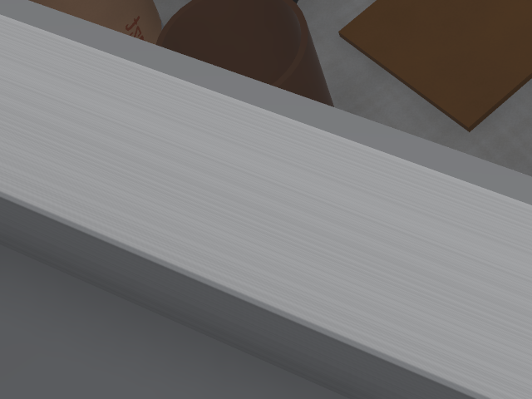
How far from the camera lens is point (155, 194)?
0.69m

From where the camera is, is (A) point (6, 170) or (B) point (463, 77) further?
(B) point (463, 77)

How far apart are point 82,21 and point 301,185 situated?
98 mm

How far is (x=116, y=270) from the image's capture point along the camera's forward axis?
785 millimetres

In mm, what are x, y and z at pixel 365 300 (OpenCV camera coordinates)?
(38, 39, 657)

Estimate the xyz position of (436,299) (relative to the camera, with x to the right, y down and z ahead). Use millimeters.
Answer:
(62, 36, 621)

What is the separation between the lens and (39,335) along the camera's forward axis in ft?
2.66

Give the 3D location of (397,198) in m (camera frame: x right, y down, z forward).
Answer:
(0.044, 0.000, 0.573)

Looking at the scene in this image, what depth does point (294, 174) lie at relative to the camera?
1.974ft

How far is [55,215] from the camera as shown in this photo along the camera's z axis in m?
0.77

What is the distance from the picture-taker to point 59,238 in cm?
79.3

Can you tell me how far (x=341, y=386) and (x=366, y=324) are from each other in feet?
0.26

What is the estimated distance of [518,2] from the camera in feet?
2.81

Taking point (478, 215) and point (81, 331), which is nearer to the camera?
point (478, 215)

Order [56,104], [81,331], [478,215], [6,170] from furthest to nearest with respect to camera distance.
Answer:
[81,331], [6,170], [56,104], [478,215]

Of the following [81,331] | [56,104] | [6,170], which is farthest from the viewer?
[81,331]

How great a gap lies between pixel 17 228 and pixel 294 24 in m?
0.17

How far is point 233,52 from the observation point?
80.4cm

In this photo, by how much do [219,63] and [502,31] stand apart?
0.482 ft

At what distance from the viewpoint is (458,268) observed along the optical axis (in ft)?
1.94

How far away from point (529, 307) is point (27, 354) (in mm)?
301
